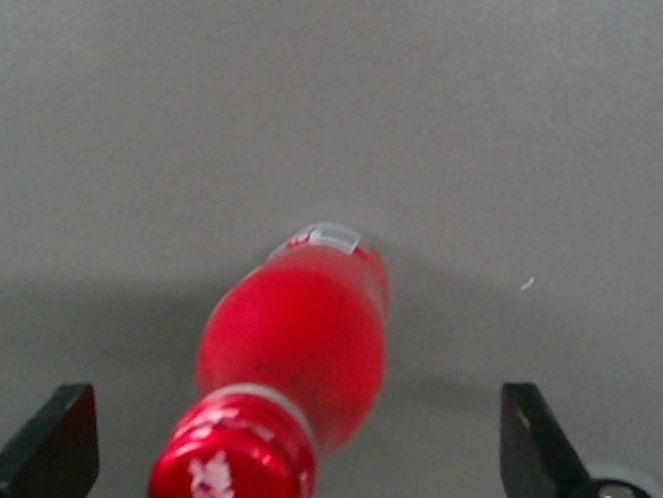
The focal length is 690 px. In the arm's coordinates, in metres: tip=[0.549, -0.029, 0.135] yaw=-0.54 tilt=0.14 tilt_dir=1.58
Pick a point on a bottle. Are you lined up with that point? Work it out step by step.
Bottle: at (293, 345)
Where the gripper would land: (291, 395)
Offset right in the picture ≈ 0.000 m
Offset up in the picture ≈ 0.012 m
Picture right, in the arm's axes = (cos(yaw), sin(yaw)) = (cos(-0.54), sin(-0.54)) = (0.858, -0.514)
Picture up, in the arm's axes = (-sin(yaw), cos(yaw)) = (0.514, 0.858)
Move = offset right × picture right + offset up × picture up = 0.000 × (0.858, -0.514) + 0.012 × (0.514, 0.858) = (0.006, 0.010) m
New position = tip + move = (0.549, -0.029) + (0.006, 0.010) = (0.555, -0.019) m
Distance to move = √(0.006² + 0.010²) = 0.012 m
Lined up (within 0.02 m)? 0.012 < 0.02, so yes
